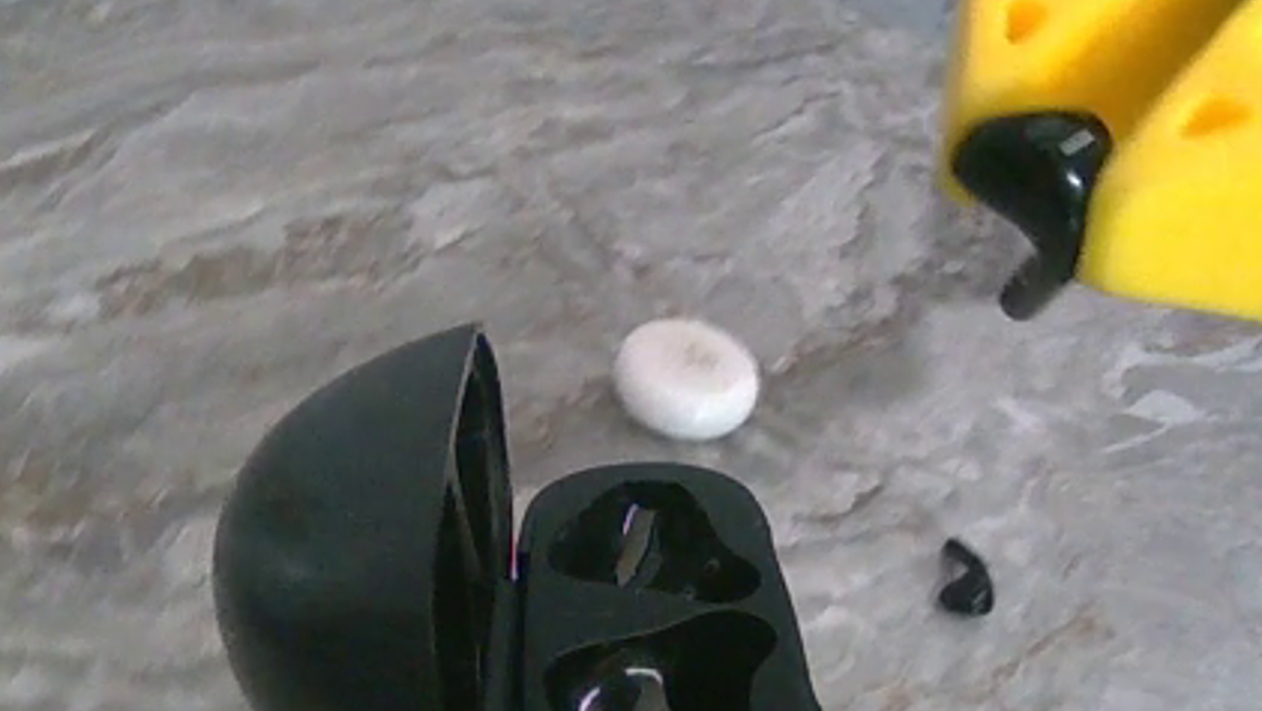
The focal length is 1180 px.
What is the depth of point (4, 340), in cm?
36.7
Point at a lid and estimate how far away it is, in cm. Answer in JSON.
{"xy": [352, 580], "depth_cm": 6.5}
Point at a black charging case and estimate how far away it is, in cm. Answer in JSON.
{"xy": [660, 700], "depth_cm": 8.2}
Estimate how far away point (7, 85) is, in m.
0.468
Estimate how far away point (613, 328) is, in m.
0.433
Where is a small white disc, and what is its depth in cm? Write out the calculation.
Position in the image: (690, 373)
Edge pixels: (622, 348), (751, 412)
Size in pixels = √((751 - 622)² + (412 - 348)²) = 144 px
Real size ≈ 4.8 cm
Distance from the camera = focal length · real size / size in pixels = 1180 · 4.8 / 144 = 39.3 cm
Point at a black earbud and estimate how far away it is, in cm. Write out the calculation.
Position in the image: (1032, 187)
Edge pixels: (1018, 114), (1074, 275)
Size in pixels = √((1074 - 1018)² + (275 - 114)²) = 170 px
Real size ≈ 1.8 cm
Distance from the camera = focal length · real size / size in pixels = 1180 · 1.8 / 170 = 12.5 cm
